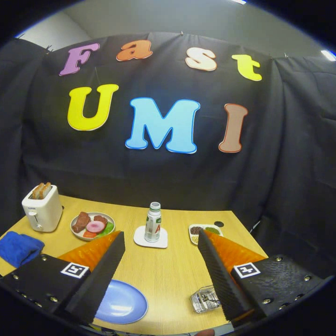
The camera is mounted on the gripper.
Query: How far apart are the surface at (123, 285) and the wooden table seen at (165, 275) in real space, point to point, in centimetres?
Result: Looks like 14.0 centimetres.
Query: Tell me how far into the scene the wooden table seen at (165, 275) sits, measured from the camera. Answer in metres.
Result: 0.357 metres.
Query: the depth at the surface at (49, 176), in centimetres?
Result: Its depth is about 73.3 centimetres.
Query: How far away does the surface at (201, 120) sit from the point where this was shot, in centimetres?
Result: The depth is 67.3 centimetres.
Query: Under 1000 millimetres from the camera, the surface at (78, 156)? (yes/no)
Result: Yes.
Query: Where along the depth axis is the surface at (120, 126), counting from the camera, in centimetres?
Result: Somewhere near 67.4 centimetres.
